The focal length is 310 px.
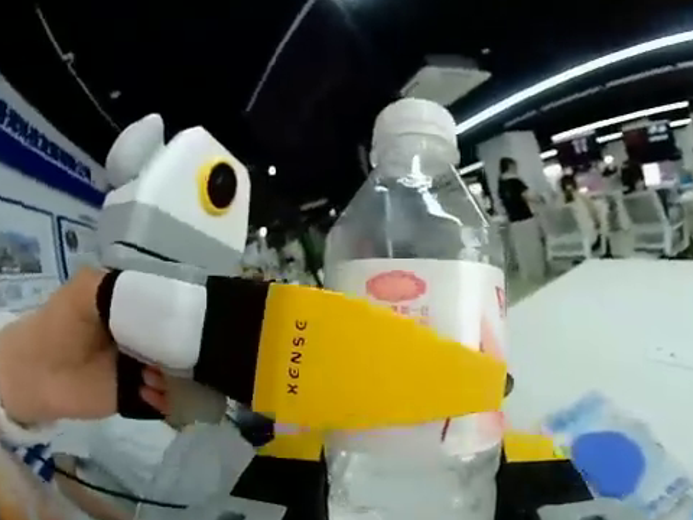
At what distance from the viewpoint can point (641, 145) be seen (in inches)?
70.21

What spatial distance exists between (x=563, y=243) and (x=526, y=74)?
252.8 cm

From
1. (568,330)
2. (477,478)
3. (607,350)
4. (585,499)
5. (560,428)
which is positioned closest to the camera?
(585,499)

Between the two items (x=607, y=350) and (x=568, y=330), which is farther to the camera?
(x=568, y=330)

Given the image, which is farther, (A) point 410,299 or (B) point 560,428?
(B) point 560,428

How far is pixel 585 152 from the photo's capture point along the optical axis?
2495 millimetres

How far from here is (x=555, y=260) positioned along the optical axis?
2.519 meters

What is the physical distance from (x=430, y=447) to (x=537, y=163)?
5563 mm

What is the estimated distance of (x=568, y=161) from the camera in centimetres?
271.1

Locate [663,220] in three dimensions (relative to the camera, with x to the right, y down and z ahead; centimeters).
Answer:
(243.7, -41.1, 141.0)

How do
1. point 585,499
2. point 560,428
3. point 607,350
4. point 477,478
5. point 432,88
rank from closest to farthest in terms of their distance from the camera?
point 585,499 → point 477,478 → point 560,428 → point 607,350 → point 432,88

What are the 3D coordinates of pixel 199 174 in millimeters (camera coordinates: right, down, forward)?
(-65, -38, 119)

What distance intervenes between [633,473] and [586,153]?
361.8 centimetres

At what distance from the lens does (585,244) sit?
6.938ft

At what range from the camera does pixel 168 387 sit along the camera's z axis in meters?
0.115

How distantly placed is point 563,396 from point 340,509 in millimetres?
435

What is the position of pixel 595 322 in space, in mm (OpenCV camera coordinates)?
(523, 126, 480)

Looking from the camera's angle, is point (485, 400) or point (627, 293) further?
point (627, 293)

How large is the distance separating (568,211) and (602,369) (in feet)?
8.251

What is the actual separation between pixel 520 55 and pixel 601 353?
381.4 cm

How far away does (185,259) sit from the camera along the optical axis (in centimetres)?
11.5

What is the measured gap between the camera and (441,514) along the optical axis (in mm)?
60

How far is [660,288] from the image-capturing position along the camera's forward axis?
45.5 cm
